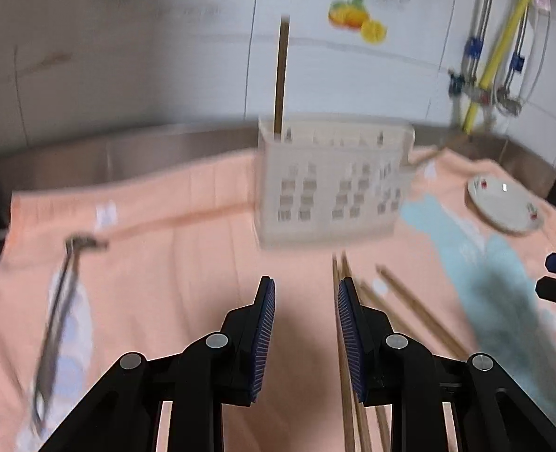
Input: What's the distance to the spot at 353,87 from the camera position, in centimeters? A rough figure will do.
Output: The camera is 39 cm from the spot at 353,87.
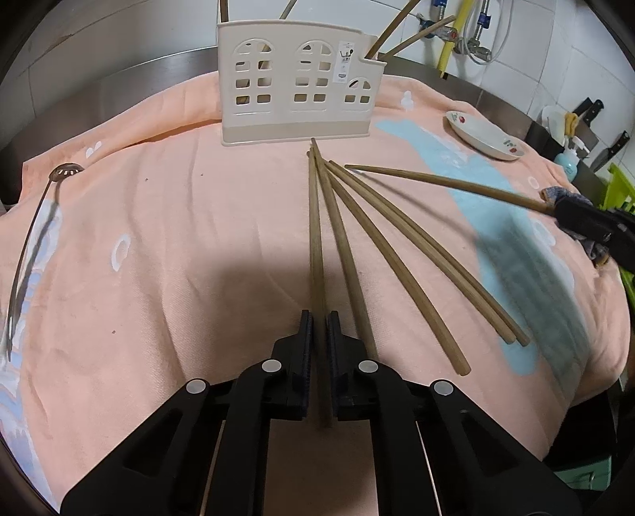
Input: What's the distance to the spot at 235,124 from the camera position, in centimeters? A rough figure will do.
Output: The camera is 23 cm from the spot at 235,124.
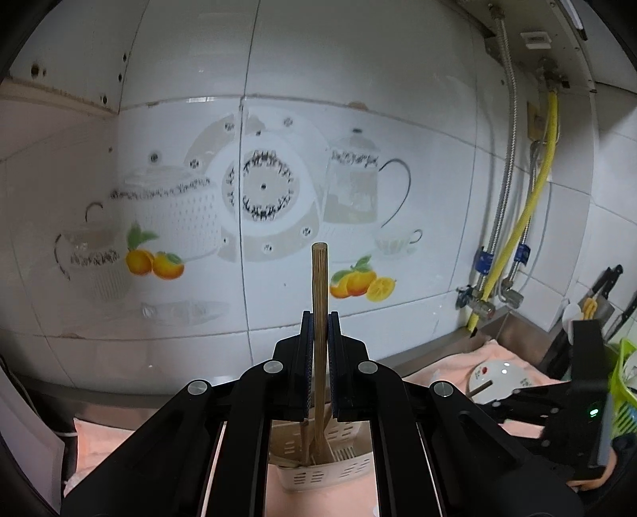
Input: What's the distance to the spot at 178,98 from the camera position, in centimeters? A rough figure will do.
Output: The camera is 16 cm from the spot at 178,98.
